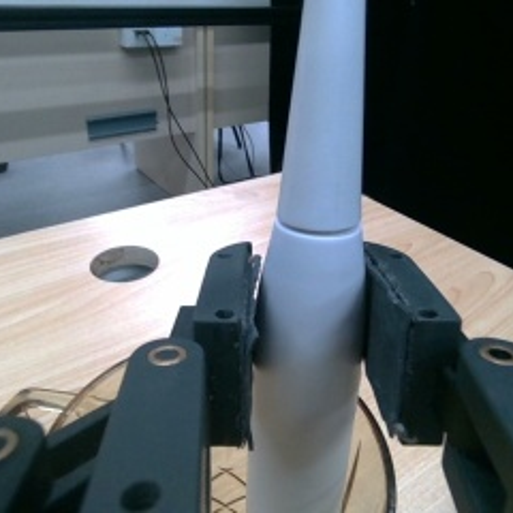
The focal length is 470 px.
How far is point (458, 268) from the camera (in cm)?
36.1
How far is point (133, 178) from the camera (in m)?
1.983
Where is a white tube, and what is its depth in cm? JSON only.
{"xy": [311, 283], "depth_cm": 8.9}
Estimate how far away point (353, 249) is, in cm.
9.0
